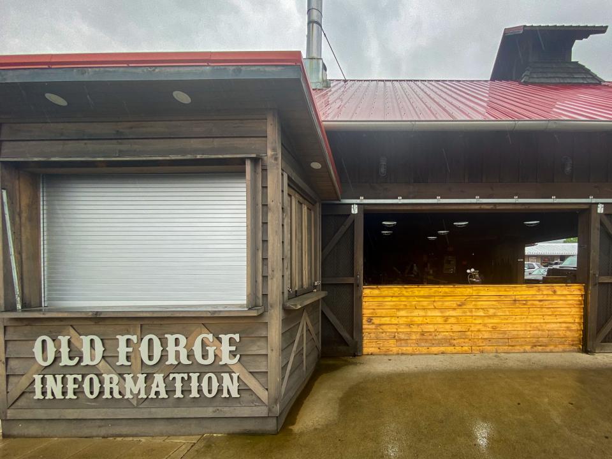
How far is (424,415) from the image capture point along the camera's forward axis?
9.68 feet

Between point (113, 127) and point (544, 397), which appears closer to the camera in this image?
point (113, 127)

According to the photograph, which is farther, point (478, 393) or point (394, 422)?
point (478, 393)

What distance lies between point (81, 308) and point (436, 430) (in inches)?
129

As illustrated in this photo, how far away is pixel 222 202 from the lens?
2.83m

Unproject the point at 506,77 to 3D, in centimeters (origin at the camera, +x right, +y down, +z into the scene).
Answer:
(594, -450, 906)

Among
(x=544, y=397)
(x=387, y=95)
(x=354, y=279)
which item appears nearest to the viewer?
(x=544, y=397)

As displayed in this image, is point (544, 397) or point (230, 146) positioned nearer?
point (230, 146)

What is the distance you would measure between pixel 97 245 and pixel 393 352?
4223 millimetres

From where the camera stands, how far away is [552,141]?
15.6ft

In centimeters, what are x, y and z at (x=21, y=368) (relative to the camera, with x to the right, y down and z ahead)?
(-244, 119, 263)

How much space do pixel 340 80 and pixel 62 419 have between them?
8952 millimetres

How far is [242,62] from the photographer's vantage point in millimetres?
2021

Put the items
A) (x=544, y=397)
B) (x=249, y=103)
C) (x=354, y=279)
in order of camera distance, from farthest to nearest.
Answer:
(x=354, y=279) > (x=544, y=397) > (x=249, y=103)

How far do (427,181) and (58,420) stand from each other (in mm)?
5235

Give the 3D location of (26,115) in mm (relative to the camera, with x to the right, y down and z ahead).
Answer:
(-2410, -987, 2639)

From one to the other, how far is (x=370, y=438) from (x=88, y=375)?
2459mm

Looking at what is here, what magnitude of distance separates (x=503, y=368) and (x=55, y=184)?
5639 millimetres

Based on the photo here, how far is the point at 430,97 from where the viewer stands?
5.75 metres

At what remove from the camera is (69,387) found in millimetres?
2602

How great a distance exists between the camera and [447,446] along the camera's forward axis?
97.5 inches

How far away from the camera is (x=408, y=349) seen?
4.78 m

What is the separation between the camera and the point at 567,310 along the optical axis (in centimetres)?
484
